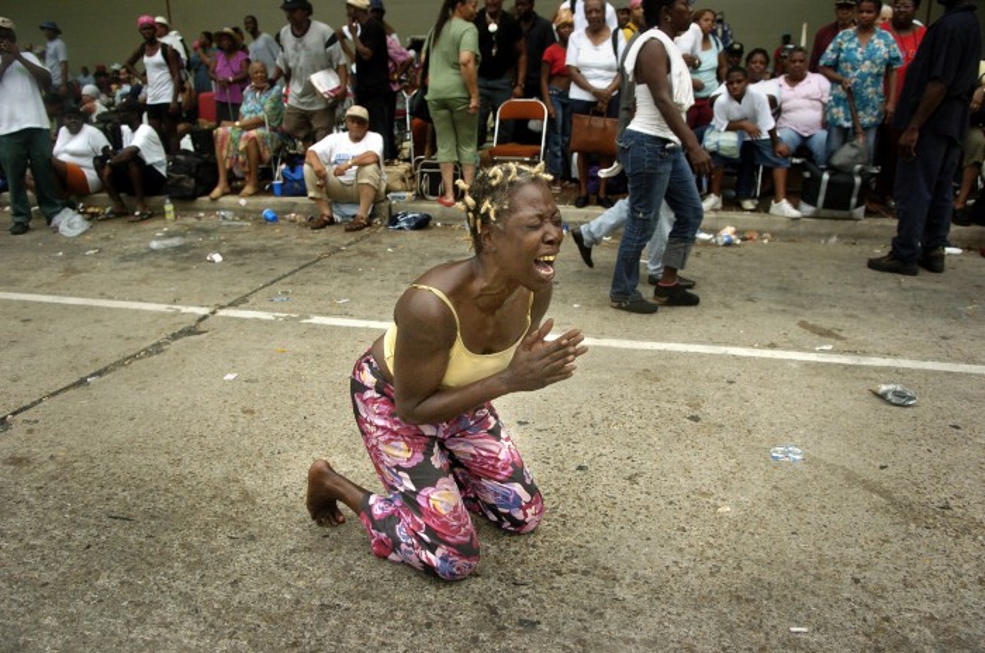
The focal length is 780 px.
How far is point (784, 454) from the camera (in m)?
3.365
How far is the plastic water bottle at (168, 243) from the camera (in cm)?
751.8
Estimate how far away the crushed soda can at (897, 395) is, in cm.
384.6
